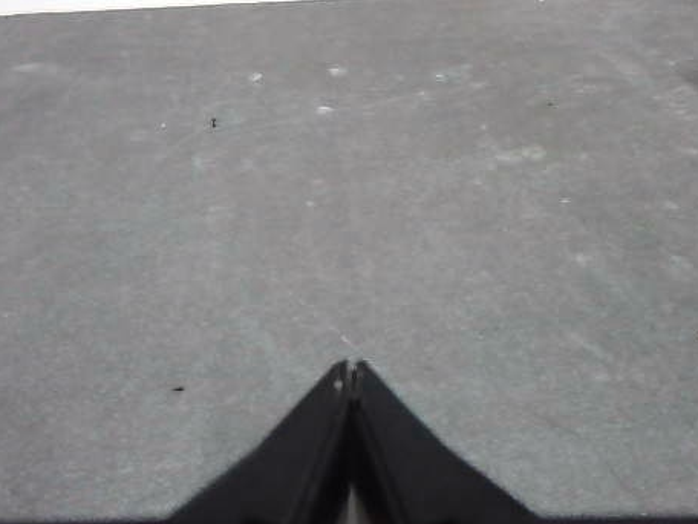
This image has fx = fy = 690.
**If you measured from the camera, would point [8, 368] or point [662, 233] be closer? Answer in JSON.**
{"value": "point [8, 368]"}

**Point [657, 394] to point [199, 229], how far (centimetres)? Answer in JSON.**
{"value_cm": 23.1}

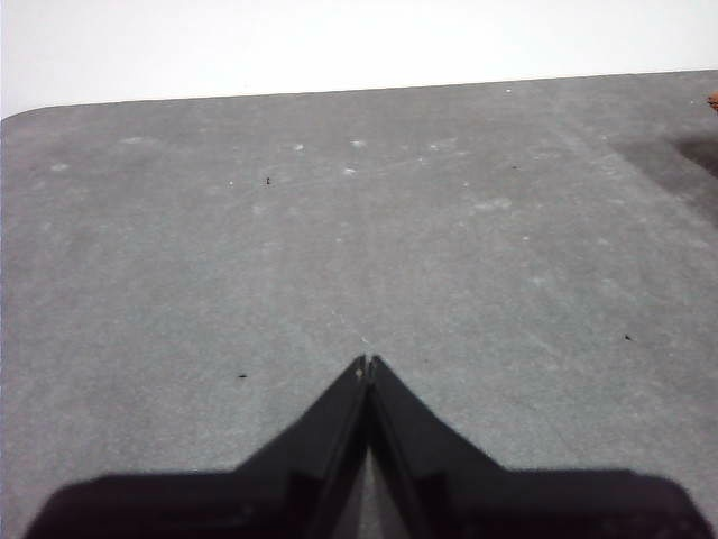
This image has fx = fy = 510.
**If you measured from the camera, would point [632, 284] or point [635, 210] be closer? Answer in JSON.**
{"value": "point [632, 284]"}

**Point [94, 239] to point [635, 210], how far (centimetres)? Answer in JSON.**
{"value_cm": 42.8}

